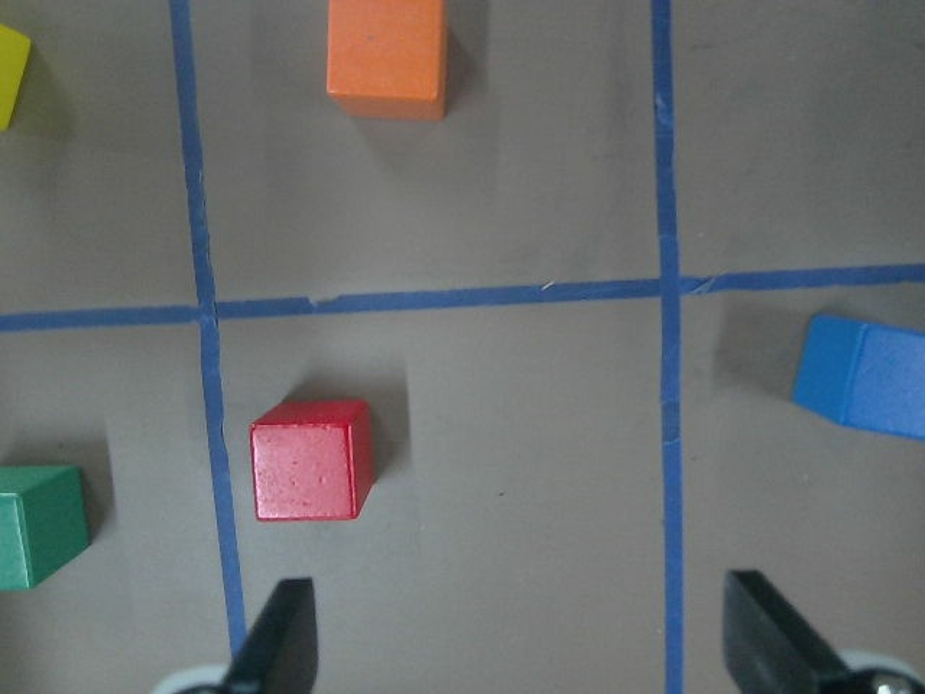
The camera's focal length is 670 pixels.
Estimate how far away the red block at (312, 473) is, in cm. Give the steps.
Real size ≈ 5.9 cm
Edges: (310, 403), (314, 520)
Apparent size = √((314 − 310)² + (520 − 403)²) = 117 px
Depth = focal length × real size / apparent size = 670 × 5.9 / 117 = 33.8 cm
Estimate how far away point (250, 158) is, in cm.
34.7
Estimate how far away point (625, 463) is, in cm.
36.4
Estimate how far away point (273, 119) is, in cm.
34.5
